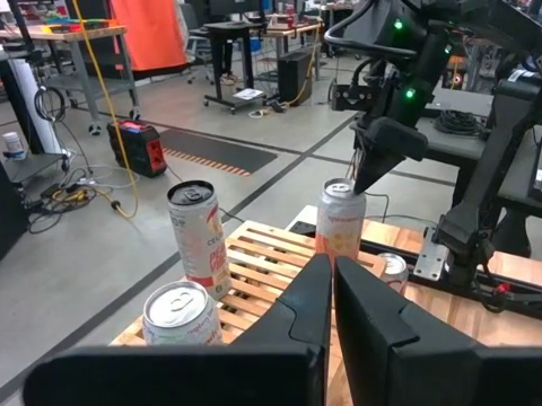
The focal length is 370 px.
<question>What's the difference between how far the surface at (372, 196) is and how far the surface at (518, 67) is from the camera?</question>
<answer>~7.2 feet</answer>
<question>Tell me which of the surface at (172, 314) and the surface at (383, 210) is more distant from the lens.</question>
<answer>the surface at (383, 210)</answer>
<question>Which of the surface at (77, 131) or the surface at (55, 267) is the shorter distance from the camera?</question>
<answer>the surface at (55, 267)</answer>
